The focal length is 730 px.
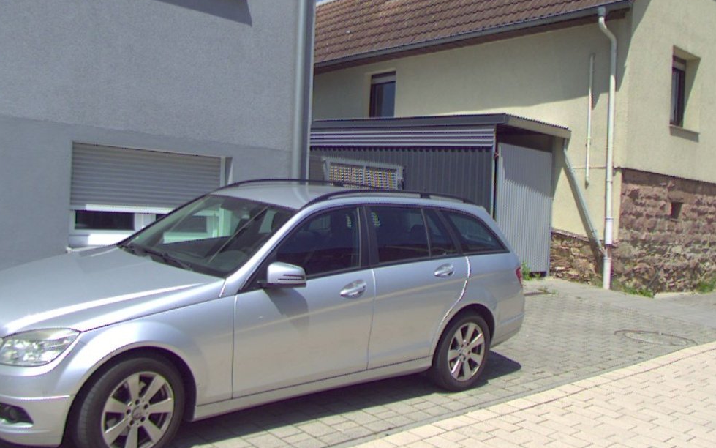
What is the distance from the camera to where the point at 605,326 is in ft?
28.2

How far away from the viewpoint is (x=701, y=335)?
8506 mm

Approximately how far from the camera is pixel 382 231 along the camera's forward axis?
6.14 metres

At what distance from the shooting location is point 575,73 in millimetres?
12959

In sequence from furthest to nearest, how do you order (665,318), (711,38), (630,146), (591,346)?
(711,38)
(630,146)
(665,318)
(591,346)

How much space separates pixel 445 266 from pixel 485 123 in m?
6.89

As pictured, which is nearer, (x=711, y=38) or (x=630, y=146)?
(x=630, y=146)

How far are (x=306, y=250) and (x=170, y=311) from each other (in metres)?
2.73

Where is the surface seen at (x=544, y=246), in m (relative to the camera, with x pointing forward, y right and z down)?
(12.91, 3.18, 0.37)

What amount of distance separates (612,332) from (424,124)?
5.52 m

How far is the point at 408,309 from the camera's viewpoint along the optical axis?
5034 millimetres

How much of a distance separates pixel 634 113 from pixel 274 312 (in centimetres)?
976

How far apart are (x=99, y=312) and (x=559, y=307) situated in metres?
6.96

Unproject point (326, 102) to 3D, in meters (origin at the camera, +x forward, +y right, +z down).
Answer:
(17.41, -0.79, -2.79)

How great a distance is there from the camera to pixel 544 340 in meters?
7.60

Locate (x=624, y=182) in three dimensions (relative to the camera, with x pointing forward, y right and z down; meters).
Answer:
(12.34, 4.30, -0.65)

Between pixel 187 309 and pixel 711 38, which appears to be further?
pixel 711 38

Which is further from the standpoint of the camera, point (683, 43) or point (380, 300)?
point (683, 43)

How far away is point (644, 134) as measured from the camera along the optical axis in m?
12.6

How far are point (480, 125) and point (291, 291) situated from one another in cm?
809

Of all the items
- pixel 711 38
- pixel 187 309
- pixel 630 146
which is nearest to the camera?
pixel 187 309

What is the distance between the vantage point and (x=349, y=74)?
665 inches

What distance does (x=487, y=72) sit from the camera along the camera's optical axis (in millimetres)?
14232
